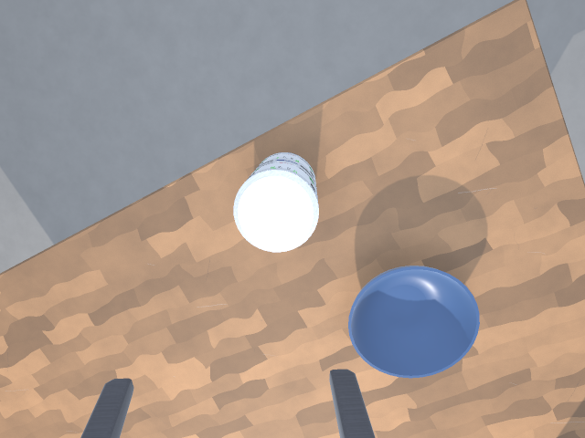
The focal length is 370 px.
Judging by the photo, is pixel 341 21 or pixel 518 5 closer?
pixel 518 5

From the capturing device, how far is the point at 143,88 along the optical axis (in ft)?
3.204

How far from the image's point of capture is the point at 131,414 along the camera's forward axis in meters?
0.499

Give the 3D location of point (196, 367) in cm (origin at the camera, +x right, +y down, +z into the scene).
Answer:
(-12.5, 19.1, 47.2)

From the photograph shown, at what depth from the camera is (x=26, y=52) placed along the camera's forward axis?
0.960m

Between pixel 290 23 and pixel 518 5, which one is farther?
pixel 290 23

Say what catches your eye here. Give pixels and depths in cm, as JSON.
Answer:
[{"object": "can", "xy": [278, 203], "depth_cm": 27.9}, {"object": "bowl", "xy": [413, 321], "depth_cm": 43.5}]

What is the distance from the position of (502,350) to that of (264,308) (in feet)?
0.920

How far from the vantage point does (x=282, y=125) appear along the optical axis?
0.381 m

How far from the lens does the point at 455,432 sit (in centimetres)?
48.2

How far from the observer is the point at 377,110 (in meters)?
0.374

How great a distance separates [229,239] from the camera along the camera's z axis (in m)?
0.419

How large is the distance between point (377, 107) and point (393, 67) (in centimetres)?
3.9

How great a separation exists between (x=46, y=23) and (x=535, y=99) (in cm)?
112.0

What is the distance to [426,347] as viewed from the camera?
42.8 centimetres

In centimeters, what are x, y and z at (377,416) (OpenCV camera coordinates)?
(10.7, 25.3, 48.1)

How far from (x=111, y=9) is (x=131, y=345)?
0.875 m

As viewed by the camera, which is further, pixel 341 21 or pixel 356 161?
pixel 341 21
